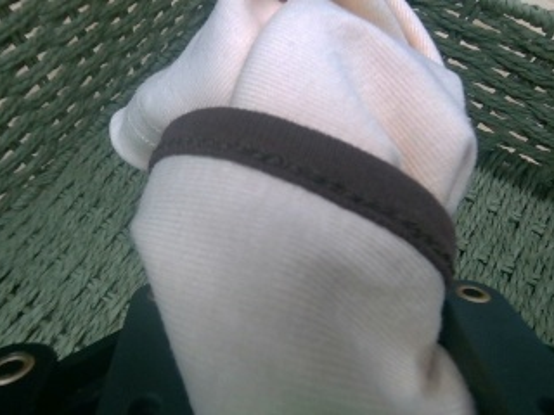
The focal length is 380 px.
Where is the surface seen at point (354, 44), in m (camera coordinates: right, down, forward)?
(0.013, -0.027, 0.063)

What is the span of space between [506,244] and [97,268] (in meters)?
0.182

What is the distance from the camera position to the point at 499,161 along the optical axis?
0.188 m

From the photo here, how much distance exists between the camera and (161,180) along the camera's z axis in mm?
62

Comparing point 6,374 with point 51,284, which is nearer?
point 6,374

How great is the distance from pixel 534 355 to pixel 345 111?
5.1 centimetres

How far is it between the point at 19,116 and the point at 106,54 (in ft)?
0.162

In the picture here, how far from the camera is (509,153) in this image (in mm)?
189

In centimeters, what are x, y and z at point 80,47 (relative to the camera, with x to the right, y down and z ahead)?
(-8.6, -7.0, 16.0)

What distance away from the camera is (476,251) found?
0.170 m

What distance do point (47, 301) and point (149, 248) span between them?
12.5cm

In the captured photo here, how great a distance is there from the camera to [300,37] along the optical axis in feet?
0.199

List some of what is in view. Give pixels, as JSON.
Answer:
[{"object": "dark brown band", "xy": [331, 178]}]

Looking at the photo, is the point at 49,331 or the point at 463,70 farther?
the point at 463,70

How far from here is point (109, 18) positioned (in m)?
0.167

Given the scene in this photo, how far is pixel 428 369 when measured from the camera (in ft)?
0.226

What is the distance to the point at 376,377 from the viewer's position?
0.200 feet

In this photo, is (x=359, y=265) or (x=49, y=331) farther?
(x=49, y=331)
